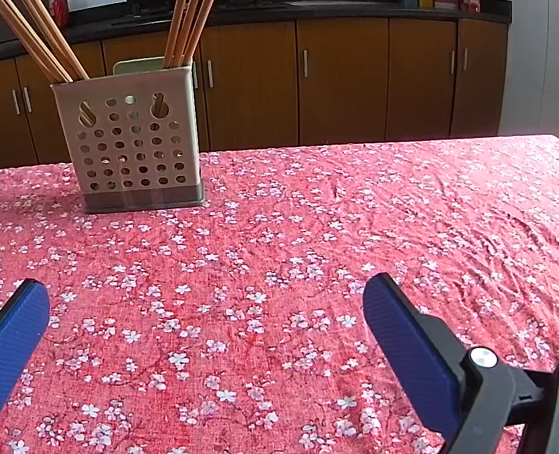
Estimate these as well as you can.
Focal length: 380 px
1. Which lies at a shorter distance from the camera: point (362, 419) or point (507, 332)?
point (362, 419)
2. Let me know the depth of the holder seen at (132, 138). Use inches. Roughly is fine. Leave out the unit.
13
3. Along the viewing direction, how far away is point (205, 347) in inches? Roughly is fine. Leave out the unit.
9
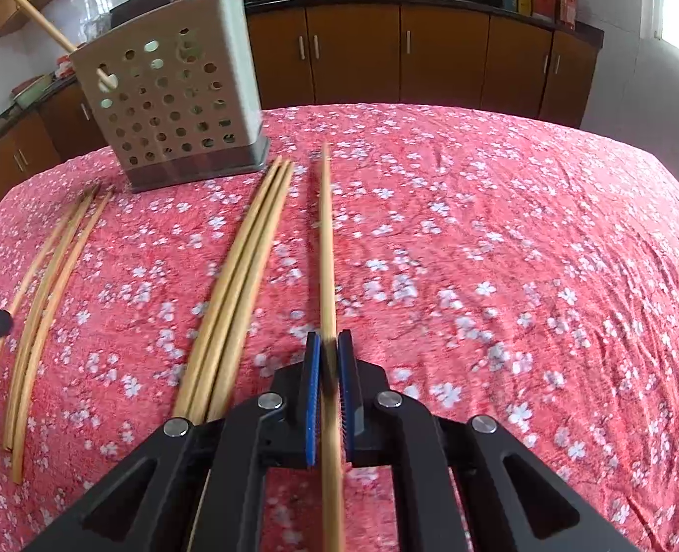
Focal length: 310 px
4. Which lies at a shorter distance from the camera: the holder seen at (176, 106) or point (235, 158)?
holder seen at (176, 106)
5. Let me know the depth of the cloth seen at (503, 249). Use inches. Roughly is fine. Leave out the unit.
7
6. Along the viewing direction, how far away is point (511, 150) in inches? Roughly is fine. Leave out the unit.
10
